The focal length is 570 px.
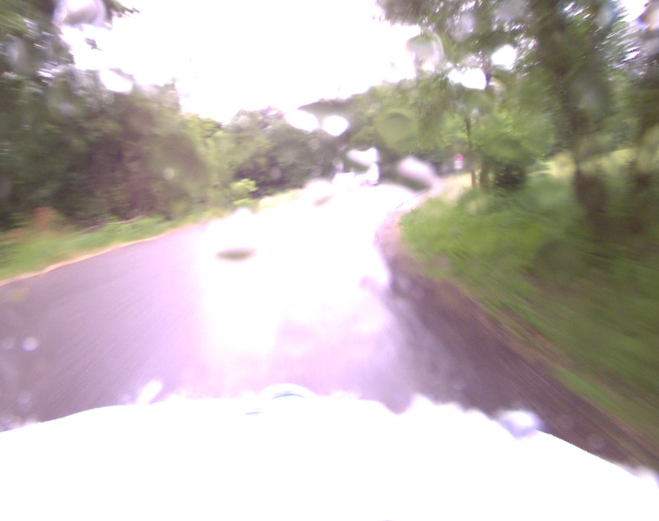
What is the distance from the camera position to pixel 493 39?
1069 cm

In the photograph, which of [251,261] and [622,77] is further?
[622,77]

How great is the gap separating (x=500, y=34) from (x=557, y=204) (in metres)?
3.30

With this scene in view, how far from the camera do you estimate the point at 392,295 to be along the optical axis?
8107 mm

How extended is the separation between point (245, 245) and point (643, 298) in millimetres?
8925

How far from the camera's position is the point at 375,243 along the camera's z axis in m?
14.2

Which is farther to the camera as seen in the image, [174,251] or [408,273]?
[174,251]

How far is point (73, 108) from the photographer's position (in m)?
21.5

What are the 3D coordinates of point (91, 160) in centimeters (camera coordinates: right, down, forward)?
(-1090, -444, 2439)

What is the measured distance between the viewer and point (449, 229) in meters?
13.2

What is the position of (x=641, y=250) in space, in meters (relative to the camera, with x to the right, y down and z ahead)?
(3.68, -0.17, 7.47)

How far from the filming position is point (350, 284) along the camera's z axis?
879 centimetres

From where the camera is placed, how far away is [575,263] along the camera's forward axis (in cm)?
823

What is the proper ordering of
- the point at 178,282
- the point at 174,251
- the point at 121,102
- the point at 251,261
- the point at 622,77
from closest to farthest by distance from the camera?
1. the point at 178,282
2. the point at 251,261
3. the point at 174,251
4. the point at 622,77
5. the point at 121,102

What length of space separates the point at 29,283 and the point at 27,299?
4.07 ft

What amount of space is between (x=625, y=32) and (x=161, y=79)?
72.1ft

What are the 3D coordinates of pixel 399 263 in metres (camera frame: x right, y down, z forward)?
(1.26, 0.01, 11.22)

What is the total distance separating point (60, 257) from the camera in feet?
34.8

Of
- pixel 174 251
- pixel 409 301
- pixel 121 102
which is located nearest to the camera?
pixel 409 301

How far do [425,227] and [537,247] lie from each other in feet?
20.0

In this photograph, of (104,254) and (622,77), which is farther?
(622,77)

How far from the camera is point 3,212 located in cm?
2420

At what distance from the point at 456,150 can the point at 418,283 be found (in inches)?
2231
